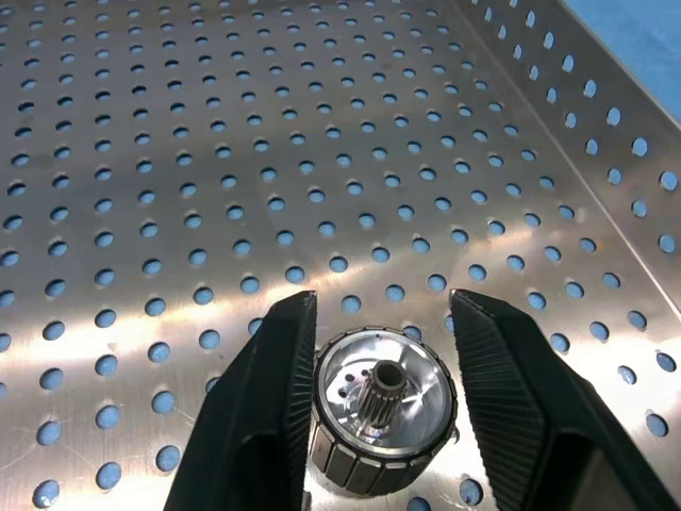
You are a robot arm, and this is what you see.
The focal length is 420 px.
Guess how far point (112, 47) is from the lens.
Approx. 24.3 centimeters.
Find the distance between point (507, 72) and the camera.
Approx. 24.6 centimeters.
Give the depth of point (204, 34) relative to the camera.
Approx. 25.1 centimeters.
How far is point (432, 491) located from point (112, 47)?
Approx. 27.6 centimeters.
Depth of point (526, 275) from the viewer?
Approx. 18.2 centimeters.
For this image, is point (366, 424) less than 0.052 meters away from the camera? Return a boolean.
False
